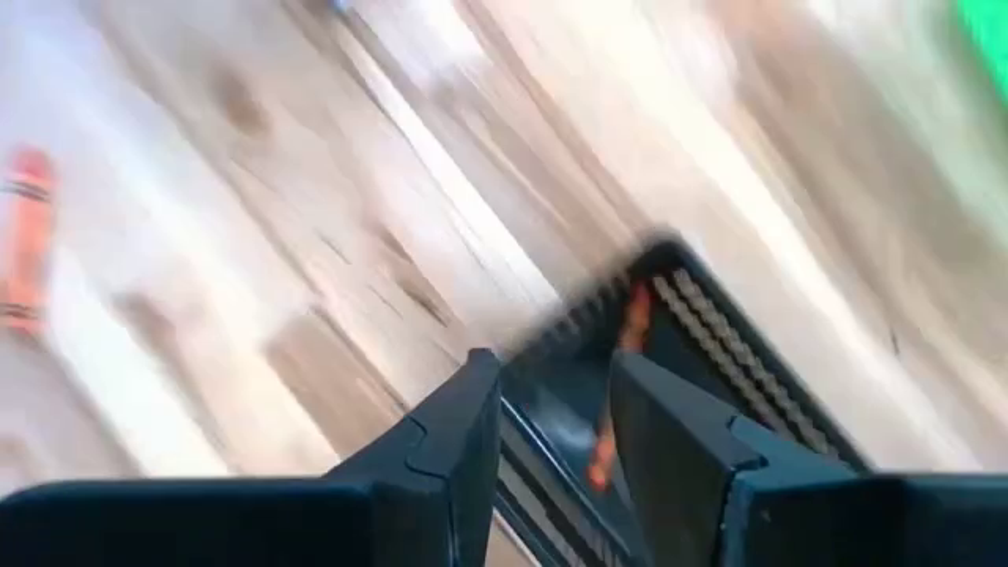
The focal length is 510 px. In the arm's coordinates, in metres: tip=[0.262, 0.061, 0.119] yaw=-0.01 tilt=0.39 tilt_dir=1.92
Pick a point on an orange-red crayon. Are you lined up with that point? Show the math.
Orange-red crayon: pixel (633, 326)
Going straight down, the gripper lands at: (576, 324)
Error right in the picture ≈ 0.026 m
Error up in the picture ≈ -0.001 m
Picture right, in the arm's axes = (cos(yaw), sin(yaw)) = (cos(-0.01), sin(-0.01)) = (1.000, -0.010)
Picture up, in the arm's axes = (-sin(yaw), cos(yaw)) = (0.010, 1.000)
Move = error right × picture right + error up × picture up = 0.026 × (1.000, -0.010) + (-0.001) × (0.010, 1.000) = (0.026, -0.001) m
Goal = tip + move = (0.262, 0.061) + (0.026, -0.001) = (0.288, 0.060) m
Distance to move = √(0.026² + (-0.001)²) = 0.026 m
Lined up (within 0.02 m)? 0.026 ≥ 0.02, so no
